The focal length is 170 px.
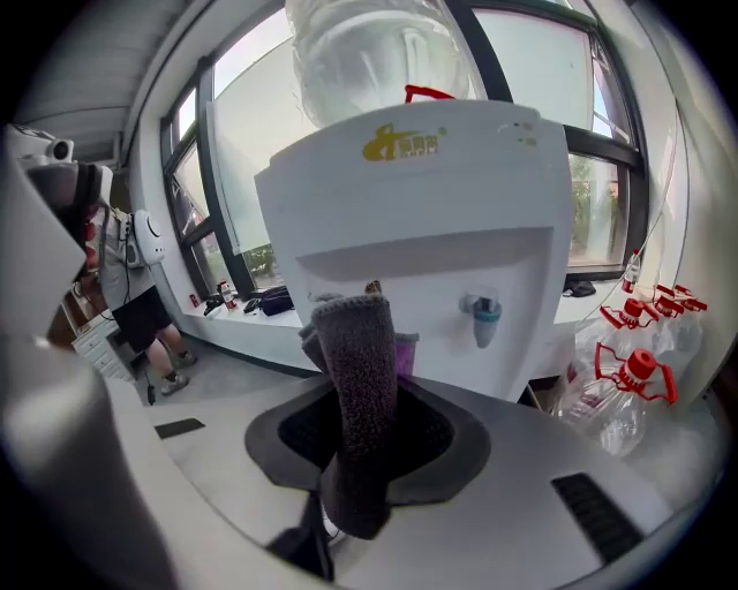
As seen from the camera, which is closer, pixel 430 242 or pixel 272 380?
pixel 430 242

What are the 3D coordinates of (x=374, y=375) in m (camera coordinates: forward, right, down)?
(0.072, 0.001, 0.036)

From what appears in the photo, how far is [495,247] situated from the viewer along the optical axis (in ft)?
0.446

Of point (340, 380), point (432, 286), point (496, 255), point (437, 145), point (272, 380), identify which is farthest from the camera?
point (272, 380)

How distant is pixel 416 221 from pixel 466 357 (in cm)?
19.5

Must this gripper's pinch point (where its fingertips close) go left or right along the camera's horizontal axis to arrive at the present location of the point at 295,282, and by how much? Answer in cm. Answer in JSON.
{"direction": "left", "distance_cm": 7.7}

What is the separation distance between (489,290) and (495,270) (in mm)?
25

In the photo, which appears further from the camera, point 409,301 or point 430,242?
point 409,301

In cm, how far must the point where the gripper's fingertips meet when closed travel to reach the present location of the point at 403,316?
11.5

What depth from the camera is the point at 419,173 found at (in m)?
0.115

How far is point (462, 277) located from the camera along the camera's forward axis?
174 millimetres

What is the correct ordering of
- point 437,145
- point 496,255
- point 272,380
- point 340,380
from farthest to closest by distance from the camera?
point 272,380 → point 496,255 → point 437,145 → point 340,380

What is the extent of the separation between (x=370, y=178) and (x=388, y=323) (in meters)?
0.114

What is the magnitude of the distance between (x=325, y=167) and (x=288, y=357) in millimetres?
998

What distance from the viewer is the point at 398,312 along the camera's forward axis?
0.685ft

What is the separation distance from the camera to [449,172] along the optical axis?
110 mm

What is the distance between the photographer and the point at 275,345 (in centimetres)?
88.6

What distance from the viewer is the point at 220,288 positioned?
1010 millimetres

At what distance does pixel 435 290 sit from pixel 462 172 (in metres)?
0.120

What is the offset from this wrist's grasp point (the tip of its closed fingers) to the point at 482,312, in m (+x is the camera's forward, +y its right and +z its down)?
(0.030, 0.104, -0.035)

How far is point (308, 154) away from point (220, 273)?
189.1 centimetres

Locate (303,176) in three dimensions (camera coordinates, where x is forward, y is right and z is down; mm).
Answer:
(133, -59, -102)

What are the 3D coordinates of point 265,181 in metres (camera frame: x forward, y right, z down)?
(0.141, -0.104, -0.110)

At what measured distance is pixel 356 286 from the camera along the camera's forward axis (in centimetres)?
19.8

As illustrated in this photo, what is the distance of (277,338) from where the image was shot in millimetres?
850

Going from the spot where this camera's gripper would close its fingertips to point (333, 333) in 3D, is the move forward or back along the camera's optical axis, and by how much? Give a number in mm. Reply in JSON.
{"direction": "back", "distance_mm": 33}

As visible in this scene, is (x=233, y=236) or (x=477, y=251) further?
(x=233, y=236)
